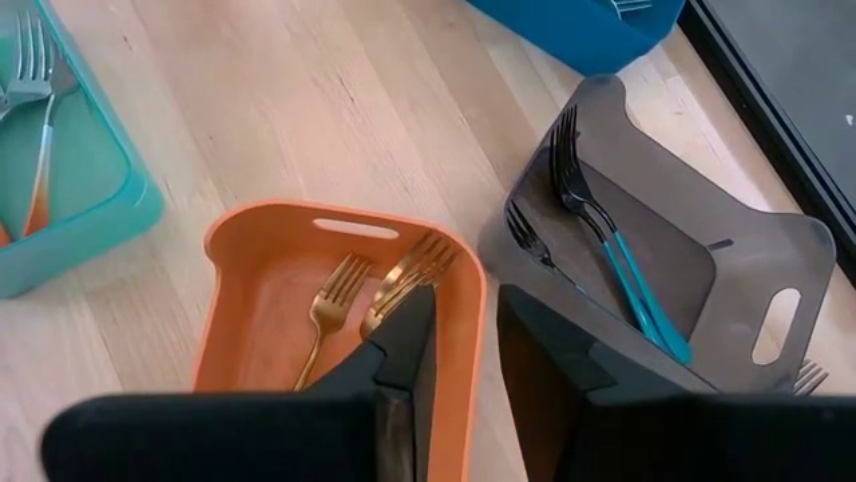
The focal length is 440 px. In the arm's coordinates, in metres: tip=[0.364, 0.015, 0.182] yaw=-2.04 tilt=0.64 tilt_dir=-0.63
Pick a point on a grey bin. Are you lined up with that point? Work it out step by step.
Grey bin: at (669, 255)
Where the gripper would land if lowered vertically: (407, 342)
Offset right in the image ≈ 0.207 m
Offset up in the image ≈ 0.069 m
Image right, in the arm's axes = (cos(yaw), sin(yaw)) = (cos(-2.04), sin(-2.04)) = (-0.452, -0.892)
Image up, in the arm's axes = (-sin(yaw), cos(yaw)) = (0.892, -0.452)
Move = offset right · image right + offset up · image up = 0.207 · (-0.452, -0.892) + 0.069 · (0.892, -0.452) = (-0.032, -0.216) m
New position = tip + move = (0.364, 0.015) + (-0.032, -0.216) = (0.332, -0.201) m
Distance to move = √((-0.032)² + (-0.216)²) = 0.218 m
Lined up (within 0.02 m)? 0.218 ≥ 0.02, so no
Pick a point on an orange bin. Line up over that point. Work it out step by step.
Orange bin: at (336, 308)
Where the gripper would land if lowered vertically: (407, 342)
Offset right in the image ≈ -0.048 m
Offset up in the image ≈ 0.020 m
Image right, in the arm's axes = (cos(yaw), sin(yaw)) = (cos(-2.04), sin(-2.04)) = (-0.452, -0.892)
Image up, in the arm's axes = (-sin(yaw), cos(yaw)) = (0.892, -0.452)
Move = offset right · image right + offset up · image up = -0.048 · (-0.452, -0.892) + 0.020 · (0.892, -0.452) = (0.040, 0.034) m
New position = tip + move = (0.364, 0.015) + (0.040, 0.034) = (0.404, 0.049) m
Distance to move = √(0.040² + 0.034²) = 0.052 m
Lined up already (within 0.02 m)? 0.052 ≥ 0.02, so no
